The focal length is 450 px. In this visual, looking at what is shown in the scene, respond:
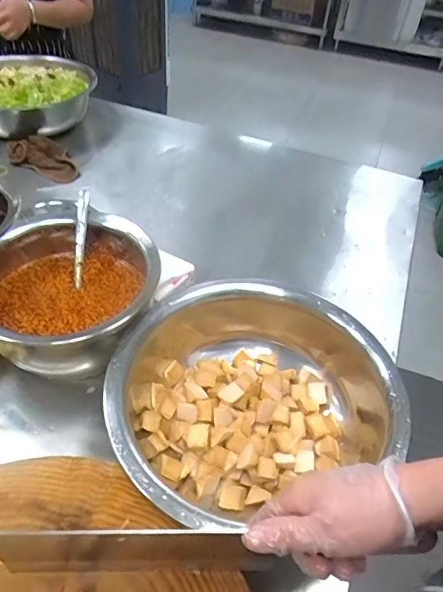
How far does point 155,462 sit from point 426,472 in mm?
333

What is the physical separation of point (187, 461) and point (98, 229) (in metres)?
0.365

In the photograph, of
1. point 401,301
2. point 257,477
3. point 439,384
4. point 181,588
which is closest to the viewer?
point 181,588

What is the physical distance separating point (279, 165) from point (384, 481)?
89.9 cm

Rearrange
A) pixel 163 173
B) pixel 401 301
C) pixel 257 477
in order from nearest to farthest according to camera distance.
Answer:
pixel 257 477 → pixel 401 301 → pixel 163 173

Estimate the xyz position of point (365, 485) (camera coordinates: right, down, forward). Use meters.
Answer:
(0.103, 0.135, 0.323)

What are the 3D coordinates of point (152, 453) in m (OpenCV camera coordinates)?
(-0.086, 0.194, 0.562)

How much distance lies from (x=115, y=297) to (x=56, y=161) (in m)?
0.540

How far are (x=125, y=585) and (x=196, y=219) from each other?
72.5 centimetres

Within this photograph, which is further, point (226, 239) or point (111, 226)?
point (226, 239)

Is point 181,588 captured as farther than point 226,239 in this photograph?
No

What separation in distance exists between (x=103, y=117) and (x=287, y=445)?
104.5 centimetres

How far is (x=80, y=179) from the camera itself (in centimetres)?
105.9

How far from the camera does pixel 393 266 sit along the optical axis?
900mm

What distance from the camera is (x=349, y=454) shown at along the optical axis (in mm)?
620

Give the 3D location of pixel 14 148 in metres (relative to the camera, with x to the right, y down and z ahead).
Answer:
(-0.482, -0.342, 1.056)

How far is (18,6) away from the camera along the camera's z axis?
1.205 m

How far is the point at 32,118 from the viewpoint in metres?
1.115

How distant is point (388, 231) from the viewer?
966 mm

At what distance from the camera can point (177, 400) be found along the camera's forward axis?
593 mm

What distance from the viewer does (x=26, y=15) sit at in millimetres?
1228

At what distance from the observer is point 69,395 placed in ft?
2.243

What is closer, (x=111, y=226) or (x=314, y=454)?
(x=314, y=454)
